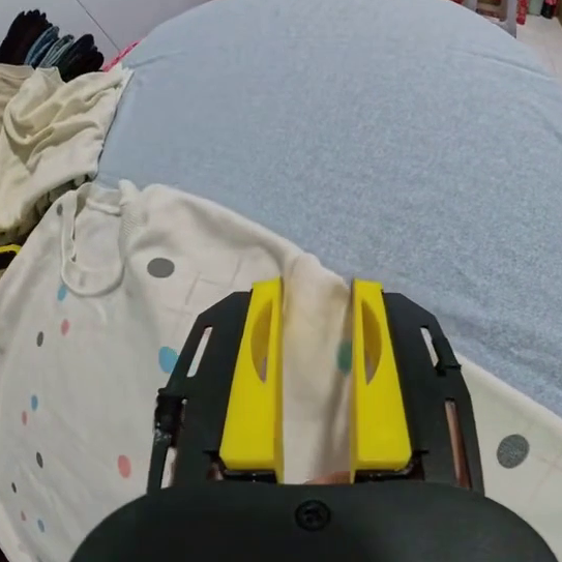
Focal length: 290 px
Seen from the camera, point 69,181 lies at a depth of 12.4 in.
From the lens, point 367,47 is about 9.5 in away.
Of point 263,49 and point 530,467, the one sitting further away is point 263,49.
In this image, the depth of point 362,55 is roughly 9.4 in.
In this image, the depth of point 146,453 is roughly 6.5 in.
